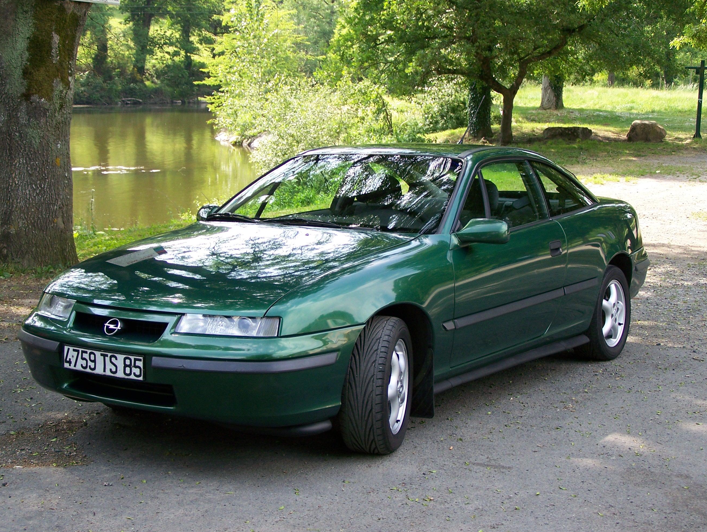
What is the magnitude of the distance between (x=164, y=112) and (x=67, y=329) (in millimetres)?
60701

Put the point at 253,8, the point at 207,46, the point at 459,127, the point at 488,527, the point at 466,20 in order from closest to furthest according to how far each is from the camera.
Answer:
the point at 488,527 < the point at 466,20 < the point at 459,127 < the point at 253,8 < the point at 207,46

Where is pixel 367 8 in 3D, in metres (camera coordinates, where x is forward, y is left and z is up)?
(23.14, -0.41, 7.65)

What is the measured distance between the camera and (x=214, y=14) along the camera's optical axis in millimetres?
74020

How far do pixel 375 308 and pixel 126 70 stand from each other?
71.9m

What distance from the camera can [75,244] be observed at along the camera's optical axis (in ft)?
34.2

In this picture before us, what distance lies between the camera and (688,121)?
3132cm

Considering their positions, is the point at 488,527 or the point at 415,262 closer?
the point at 488,527

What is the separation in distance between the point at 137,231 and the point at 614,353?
8.81 metres

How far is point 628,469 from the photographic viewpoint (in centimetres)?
386

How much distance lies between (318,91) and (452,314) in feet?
73.2

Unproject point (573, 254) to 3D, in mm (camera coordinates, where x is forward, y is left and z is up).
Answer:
(5308, -1501, 81)

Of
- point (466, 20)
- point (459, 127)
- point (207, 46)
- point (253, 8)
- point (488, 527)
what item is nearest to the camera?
point (488, 527)

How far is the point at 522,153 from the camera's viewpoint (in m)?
5.45

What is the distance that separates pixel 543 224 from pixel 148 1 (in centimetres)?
7498

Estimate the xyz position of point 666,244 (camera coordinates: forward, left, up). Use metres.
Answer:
(10.80, -4.35, 0.30)

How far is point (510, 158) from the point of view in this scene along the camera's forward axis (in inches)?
208

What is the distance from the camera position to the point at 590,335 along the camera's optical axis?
5.65 metres

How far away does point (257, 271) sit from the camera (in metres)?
3.86

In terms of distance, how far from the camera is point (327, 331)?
3549 millimetres

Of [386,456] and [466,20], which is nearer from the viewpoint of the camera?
[386,456]

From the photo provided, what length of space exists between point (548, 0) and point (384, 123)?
714 cm

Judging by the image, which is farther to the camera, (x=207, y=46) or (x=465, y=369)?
(x=207, y=46)
